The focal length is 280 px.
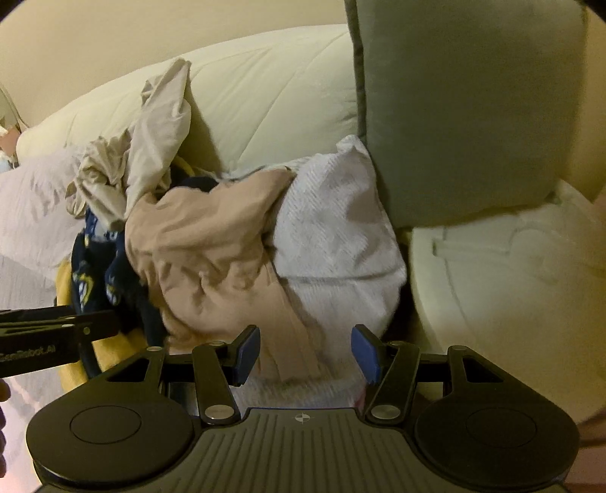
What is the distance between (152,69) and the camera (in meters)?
0.39

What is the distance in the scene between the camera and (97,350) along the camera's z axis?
257mm

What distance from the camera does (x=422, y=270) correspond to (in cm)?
37.3

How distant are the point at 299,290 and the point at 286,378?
0.11 meters

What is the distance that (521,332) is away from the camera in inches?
11.96

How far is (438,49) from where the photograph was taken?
206 mm

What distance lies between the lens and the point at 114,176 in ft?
1.01

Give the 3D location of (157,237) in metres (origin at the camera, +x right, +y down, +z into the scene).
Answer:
(-0.168, -0.028, 0.288)

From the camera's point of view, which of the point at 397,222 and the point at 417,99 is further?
the point at 397,222

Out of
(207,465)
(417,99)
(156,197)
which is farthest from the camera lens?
(156,197)

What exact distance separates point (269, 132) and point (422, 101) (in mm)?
209

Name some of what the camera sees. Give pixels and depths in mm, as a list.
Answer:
- tan garment (204, 250): 305 mm
- grey-green cushion (466, 110): 255 mm
- cream seat cushion (508, 273): 353 mm

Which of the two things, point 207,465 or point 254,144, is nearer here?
point 207,465

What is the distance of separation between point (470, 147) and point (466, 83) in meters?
0.09

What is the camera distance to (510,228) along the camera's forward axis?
38.8cm

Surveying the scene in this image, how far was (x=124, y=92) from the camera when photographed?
0.41 meters

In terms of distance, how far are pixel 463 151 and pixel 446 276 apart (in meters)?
0.18

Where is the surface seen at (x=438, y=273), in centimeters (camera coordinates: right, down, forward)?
(18.9, 1.6, 36.8)
